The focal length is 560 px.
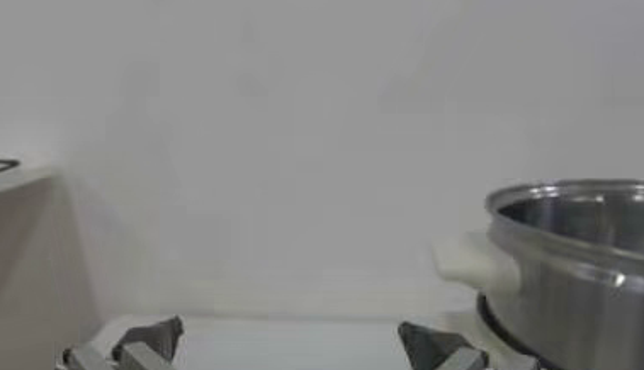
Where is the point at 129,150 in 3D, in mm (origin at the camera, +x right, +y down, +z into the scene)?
(-253, -46, 716)

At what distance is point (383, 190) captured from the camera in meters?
0.714

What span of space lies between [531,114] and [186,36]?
43.3cm

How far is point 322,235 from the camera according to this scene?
0.724 meters

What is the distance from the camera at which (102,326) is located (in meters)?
0.755

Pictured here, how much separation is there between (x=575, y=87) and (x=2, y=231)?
76.7 centimetres

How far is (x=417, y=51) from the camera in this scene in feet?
2.259

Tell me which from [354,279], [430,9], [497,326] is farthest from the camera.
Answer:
[354,279]

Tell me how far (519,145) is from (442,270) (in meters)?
0.407

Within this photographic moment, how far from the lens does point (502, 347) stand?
349mm

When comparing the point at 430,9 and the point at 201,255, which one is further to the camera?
the point at 201,255

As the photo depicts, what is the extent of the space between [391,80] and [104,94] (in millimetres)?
367

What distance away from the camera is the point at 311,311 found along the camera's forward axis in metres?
0.739

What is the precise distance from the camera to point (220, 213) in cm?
72.4

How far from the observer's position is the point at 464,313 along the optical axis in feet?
1.377

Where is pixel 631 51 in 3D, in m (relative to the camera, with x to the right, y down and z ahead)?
(0.357, -0.154, 0.682)

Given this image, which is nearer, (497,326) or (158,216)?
(497,326)

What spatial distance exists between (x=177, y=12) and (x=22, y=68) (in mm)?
223

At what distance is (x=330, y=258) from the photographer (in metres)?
0.728

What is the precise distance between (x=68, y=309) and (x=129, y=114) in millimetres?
292

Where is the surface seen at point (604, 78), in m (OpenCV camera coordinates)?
(0.329, -0.124, 0.687)

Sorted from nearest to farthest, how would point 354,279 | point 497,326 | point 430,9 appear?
1. point 497,326
2. point 430,9
3. point 354,279
